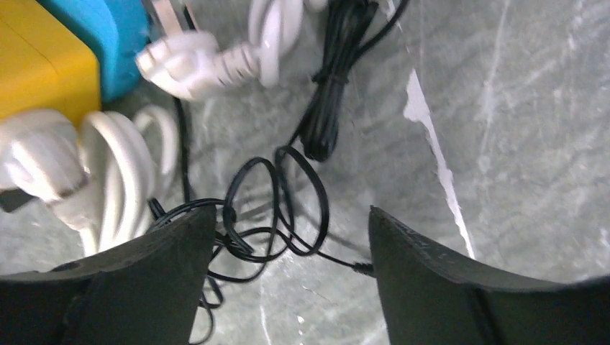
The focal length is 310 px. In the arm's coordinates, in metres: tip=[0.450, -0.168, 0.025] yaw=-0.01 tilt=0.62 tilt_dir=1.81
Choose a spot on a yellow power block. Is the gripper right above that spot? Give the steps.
Yellow power block: pixel (49, 67)
Spot straight below the gripper: (296, 202)
Error right in the image ≈ -0.081 m
Error up in the image ≈ 0.063 m
Image right, in the arm's axes = (cos(yaw), sin(yaw)) = (cos(-0.01), sin(-0.01)) = (1.000, -0.010)
Image up, in the arm's axes = (-sin(yaw), cos(yaw)) = (0.010, 1.000)
Move = error right × image right + error up × image up = -0.081 × (1.000, -0.010) + 0.063 × (0.010, 1.000) = (-0.080, 0.064) m
Target = tip + move = (0.450, -0.168) + (-0.080, 0.064) = (0.370, -0.104) m
Length of the move = √((-0.080)² + 0.064²) = 0.102 m
Lined up (within 0.02 m)? 0.102 ≥ 0.02, so no
